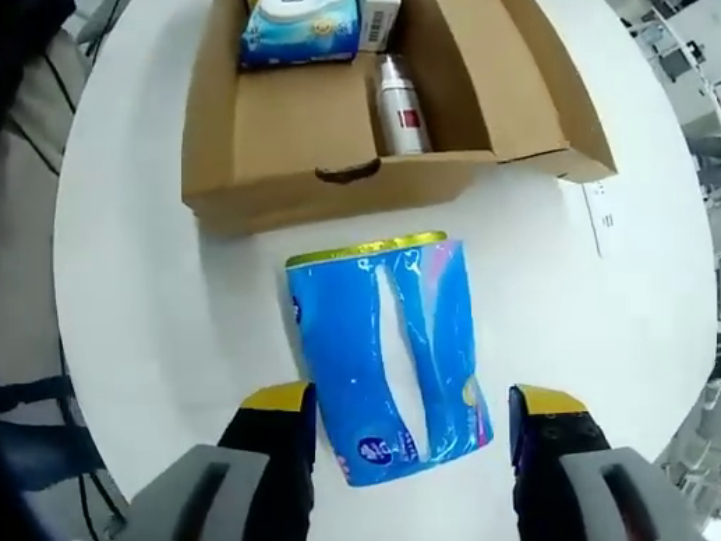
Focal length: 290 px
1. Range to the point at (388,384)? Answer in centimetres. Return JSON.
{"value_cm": 14.1}
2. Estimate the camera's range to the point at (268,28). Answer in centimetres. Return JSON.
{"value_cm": 16.0}
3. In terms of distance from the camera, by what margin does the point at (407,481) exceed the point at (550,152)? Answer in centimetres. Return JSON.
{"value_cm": 9.2}
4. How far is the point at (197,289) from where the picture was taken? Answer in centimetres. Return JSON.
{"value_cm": 19.0}
